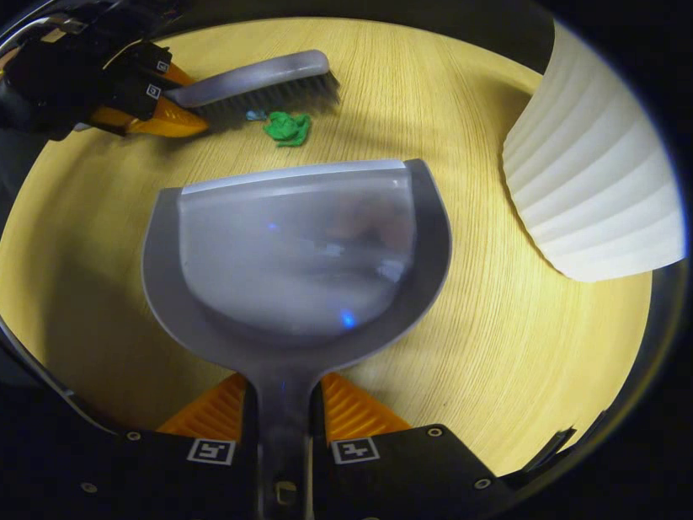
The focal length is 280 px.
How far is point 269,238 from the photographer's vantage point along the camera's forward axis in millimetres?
192

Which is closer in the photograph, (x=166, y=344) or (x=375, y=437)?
(x=375, y=437)

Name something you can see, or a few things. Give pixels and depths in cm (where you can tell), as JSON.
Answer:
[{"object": "white ribbed garbage bin", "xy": [593, 189]}, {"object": "small grey broom", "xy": [260, 86]}, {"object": "grey plastic dustpan", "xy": [296, 260], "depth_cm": 19.0}, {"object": "crumpled green paper ball", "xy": [287, 127], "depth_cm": 21.2}, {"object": "light wooden desktop", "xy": [492, 366], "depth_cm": 19.9}]

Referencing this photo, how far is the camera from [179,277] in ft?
0.566

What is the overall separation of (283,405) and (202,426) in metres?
0.042

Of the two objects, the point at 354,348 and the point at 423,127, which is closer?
the point at 354,348

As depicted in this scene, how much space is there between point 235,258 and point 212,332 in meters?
0.065

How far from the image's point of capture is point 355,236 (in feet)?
0.643

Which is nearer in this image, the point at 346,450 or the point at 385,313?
the point at 346,450

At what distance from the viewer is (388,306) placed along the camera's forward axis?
0.595 feet

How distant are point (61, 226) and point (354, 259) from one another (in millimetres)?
383

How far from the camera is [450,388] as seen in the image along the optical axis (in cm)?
19.5

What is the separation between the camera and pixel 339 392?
11.9 centimetres

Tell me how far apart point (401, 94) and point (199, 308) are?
1.008 feet

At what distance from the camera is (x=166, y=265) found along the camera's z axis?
0.163m

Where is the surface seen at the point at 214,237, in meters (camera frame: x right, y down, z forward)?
(-0.101, -0.020, 0.189)

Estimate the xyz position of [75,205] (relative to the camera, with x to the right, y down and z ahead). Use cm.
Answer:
(-34.5, -8.4, 21.2)

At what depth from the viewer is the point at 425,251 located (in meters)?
0.182
